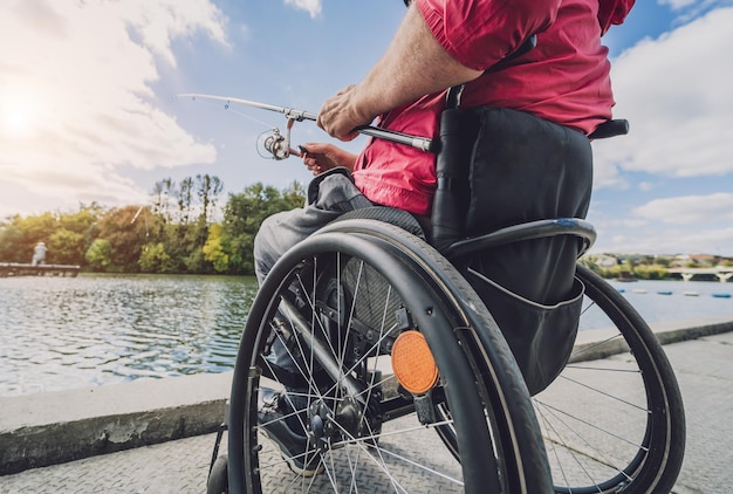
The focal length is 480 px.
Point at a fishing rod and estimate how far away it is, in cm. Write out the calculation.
Location: (293, 116)
Edges: (178, 95), (436, 149)
Size in the image = √((436 - 178)² + (149 - 95)²) = 264 px
Actual size ≈ 79.1 cm
Distance from the camera = focal length × actual size / size in the image = 480 × 79.1 / 264 = 143.8 cm
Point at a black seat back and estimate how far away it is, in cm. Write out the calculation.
Location: (511, 197)
Edges: (490, 108), (548, 382)
Size in the image = √((548 - 490)² + (382 - 108)²) = 280 px
Actual size ≈ 43.1 cm
Distance from the camera = focal length × actual size / size in the image = 480 × 43.1 / 280 = 73.9 cm
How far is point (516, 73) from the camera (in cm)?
75.2
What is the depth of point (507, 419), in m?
0.563
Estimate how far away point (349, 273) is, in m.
0.882
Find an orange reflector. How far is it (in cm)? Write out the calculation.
Location: (413, 363)
Edges: (405, 331), (423, 392)
Size in the image = √((423 - 405)² + (392 - 331)²) = 64 px
Actual size ≈ 8.7 cm
Distance from the camera = focal length × actual size / size in the image = 480 × 8.7 / 64 = 65.2 cm
